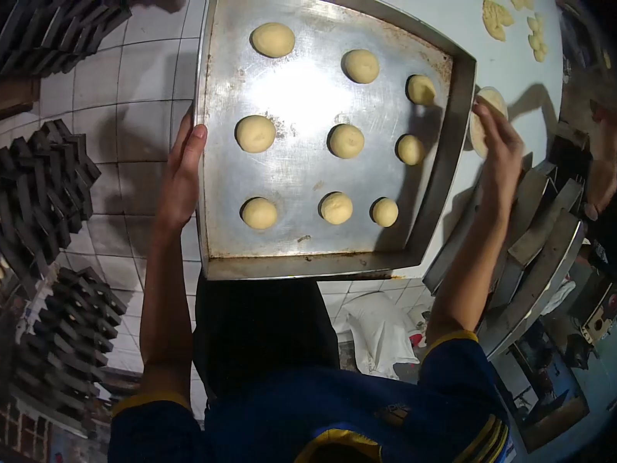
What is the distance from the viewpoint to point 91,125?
69.3cm

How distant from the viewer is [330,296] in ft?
6.031

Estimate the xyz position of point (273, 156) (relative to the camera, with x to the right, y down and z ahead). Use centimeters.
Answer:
(-5.0, -11.2, 34.3)

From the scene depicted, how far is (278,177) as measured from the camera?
366mm

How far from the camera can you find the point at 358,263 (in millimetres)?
465

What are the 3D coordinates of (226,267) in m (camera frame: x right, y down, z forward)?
(-0.139, 0.060, 0.387)

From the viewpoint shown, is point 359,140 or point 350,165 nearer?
point 359,140

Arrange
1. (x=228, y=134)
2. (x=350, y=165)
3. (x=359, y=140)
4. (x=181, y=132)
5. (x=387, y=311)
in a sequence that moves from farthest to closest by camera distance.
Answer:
(x=387, y=311), (x=350, y=165), (x=359, y=140), (x=228, y=134), (x=181, y=132)

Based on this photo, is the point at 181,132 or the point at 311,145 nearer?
the point at 181,132

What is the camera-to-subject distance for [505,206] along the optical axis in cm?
26.0

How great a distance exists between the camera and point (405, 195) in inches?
18.35

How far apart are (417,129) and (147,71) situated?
3.453ft

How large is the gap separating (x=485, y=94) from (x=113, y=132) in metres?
1.332

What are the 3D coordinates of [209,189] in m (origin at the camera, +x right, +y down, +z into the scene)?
(-0.148, -0.063, 0.336)

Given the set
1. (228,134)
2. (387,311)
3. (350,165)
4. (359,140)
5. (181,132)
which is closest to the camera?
(181,132)

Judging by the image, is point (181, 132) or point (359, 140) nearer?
point (181, 132)

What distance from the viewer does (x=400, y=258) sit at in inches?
19.91

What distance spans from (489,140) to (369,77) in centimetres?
19.6

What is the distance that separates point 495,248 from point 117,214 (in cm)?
145.1

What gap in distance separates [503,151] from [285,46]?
0.323m

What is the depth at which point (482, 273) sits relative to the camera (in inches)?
11.86

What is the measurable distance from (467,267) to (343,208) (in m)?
0.229

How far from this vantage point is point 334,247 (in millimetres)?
470
